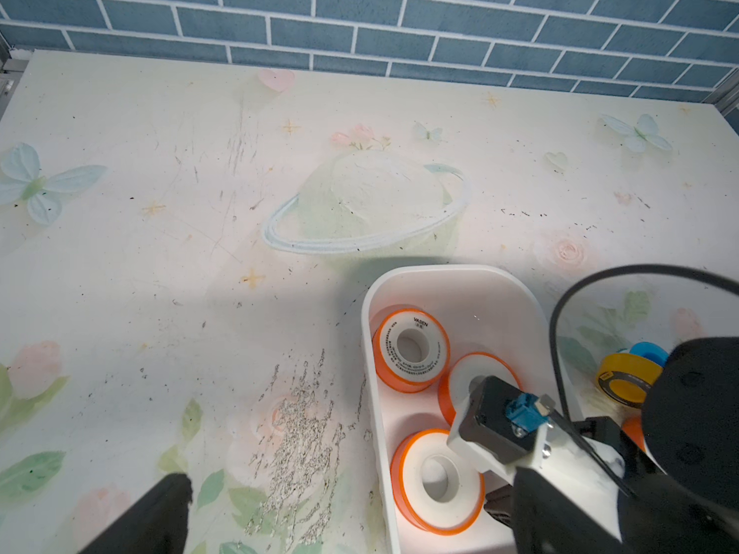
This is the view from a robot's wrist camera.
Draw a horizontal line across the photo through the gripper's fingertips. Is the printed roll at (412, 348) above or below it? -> In the photo, the printed roll at (412, 348) is above the gripper's fingertips.
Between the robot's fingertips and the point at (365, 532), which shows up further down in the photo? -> In the photo, the point at (365, 532) appears further down.
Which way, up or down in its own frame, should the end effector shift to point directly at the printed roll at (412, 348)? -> You'd move down.
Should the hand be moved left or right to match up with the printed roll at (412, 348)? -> Looks like right.
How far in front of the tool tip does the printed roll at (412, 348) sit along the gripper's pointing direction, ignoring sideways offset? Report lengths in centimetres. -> Estimated 20.2 cm.
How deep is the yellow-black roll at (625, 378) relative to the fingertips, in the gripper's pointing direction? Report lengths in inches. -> About 7.2 in.
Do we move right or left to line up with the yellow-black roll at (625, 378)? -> Easy: right.
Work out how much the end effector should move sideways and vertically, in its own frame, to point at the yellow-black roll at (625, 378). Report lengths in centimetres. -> Move 26.5 cm right and 13.0 cm down.
